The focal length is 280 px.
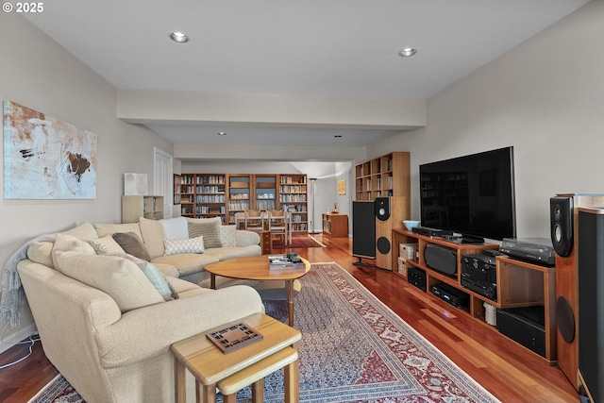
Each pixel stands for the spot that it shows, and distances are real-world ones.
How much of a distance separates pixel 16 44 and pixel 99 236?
172cm

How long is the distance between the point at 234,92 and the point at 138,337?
3.27 m

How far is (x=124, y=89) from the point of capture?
11.9 ft

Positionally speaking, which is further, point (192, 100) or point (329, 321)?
point (192, 100)

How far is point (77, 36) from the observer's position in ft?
7.98

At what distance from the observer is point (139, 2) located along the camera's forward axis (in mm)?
1997

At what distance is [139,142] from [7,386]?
348cm

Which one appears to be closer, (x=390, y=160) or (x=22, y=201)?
(x=22, y=201)

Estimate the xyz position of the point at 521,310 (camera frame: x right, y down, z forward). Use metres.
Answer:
(1.75, 0.87, 2.23)

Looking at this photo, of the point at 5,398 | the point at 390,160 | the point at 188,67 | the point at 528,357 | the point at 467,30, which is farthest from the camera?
the point at 390,160

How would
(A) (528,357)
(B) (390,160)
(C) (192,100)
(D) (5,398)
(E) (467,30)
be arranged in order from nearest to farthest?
(D) (5,398)
(A) (528,357)
(E) (467,30)
(C) (192,100)
(B) (390,160)

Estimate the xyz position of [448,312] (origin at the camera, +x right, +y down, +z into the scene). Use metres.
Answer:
(1.43, 1.08, 2.72)

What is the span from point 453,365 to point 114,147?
4.25 m

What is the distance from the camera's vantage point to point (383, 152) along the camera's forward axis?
573 centimetres

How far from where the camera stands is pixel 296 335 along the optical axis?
1229 mm

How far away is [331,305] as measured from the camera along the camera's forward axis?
9.53ft

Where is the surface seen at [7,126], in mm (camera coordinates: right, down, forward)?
(-2166, -548, 2051)

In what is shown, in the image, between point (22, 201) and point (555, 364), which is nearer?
point (555, 364)

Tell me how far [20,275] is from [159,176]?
373cm

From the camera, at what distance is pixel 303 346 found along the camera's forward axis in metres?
2.10

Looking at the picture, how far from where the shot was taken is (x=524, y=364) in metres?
1.85

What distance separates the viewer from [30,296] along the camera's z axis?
1753mm

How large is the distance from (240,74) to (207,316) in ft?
8.93
